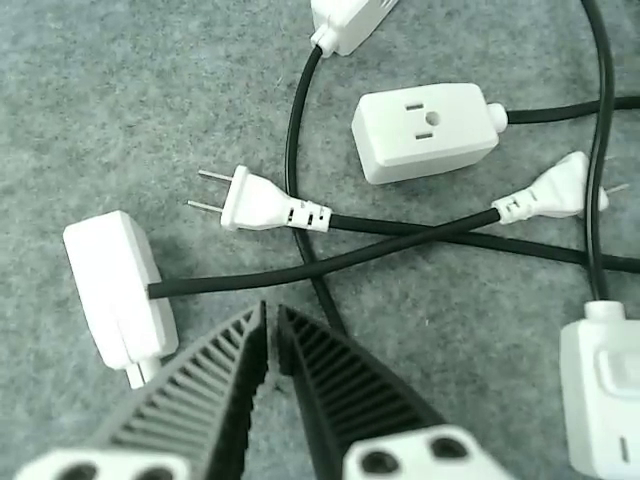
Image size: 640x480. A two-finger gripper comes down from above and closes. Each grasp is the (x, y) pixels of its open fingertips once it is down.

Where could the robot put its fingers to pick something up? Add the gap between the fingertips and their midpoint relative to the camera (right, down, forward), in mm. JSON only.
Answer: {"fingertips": [[411, 83], [444, 200]], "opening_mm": 52, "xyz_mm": [44, -40, 181]}

